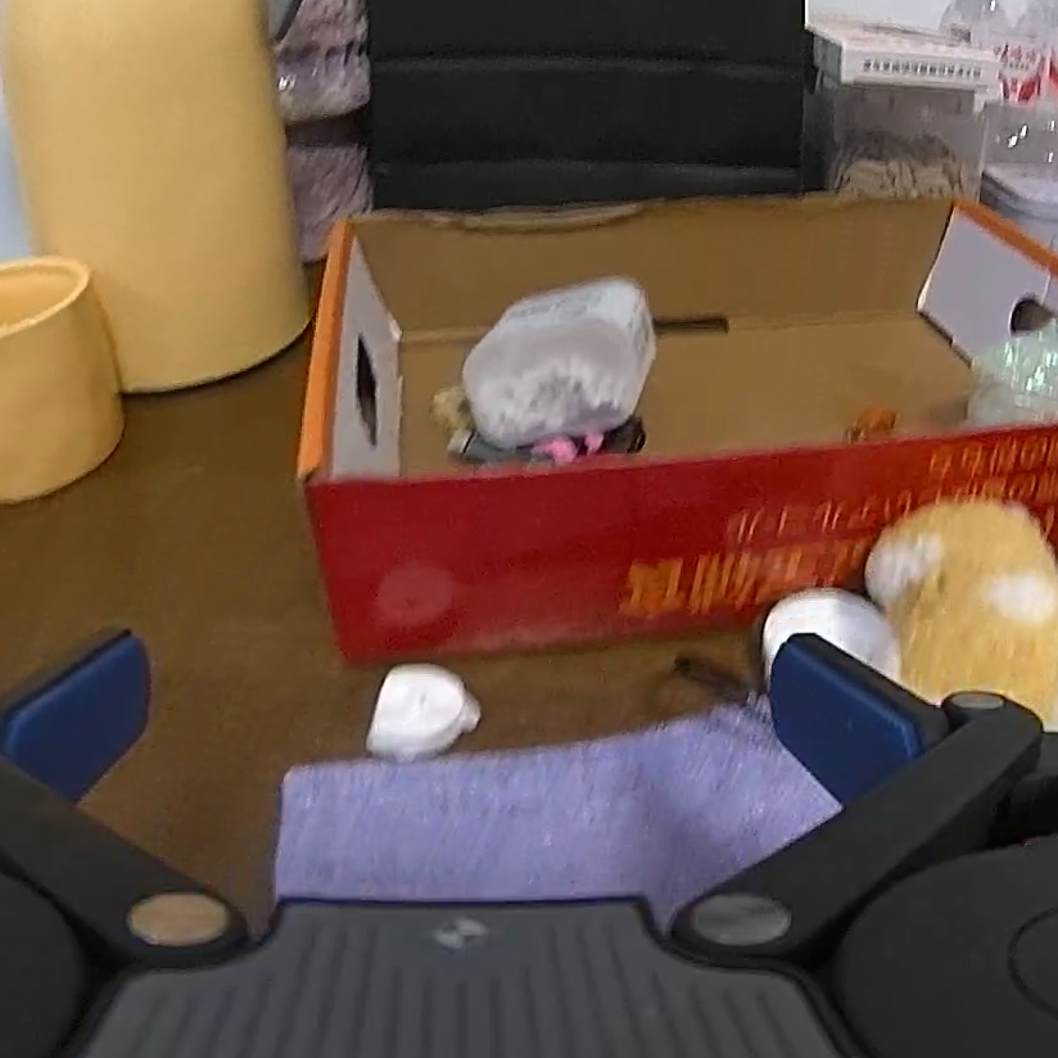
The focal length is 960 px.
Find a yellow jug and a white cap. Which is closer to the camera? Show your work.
Yellow jug: pixel (136, 30), depth: about 38.0 cm
White cap: pixel (421, 708), depth: about 26.0 cm
Comparison: 26.0 < 38.0
Closer: white cap
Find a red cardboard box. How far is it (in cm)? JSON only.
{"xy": [806, 313], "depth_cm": 48.5}
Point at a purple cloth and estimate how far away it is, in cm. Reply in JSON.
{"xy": [664, 812], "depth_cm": 22.2}
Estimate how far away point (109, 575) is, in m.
0.33
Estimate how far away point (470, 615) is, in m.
0.28
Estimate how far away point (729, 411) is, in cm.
41.6
